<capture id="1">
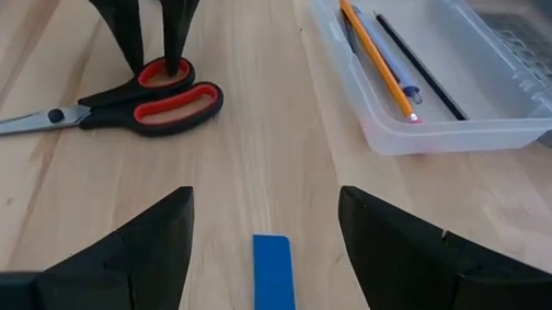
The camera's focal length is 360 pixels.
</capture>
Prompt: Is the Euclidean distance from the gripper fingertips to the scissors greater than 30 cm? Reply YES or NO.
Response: NO.

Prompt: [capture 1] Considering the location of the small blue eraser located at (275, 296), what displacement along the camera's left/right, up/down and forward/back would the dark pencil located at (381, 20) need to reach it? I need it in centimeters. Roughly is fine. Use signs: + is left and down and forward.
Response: (13, 20, -18)

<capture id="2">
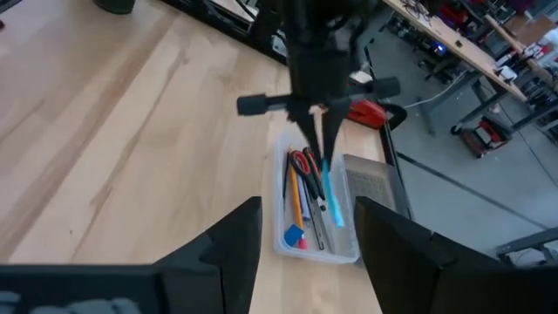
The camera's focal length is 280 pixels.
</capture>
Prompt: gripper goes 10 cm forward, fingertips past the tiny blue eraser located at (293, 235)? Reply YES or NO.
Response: NO.

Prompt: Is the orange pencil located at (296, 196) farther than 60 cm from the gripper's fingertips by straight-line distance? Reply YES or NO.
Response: NO.

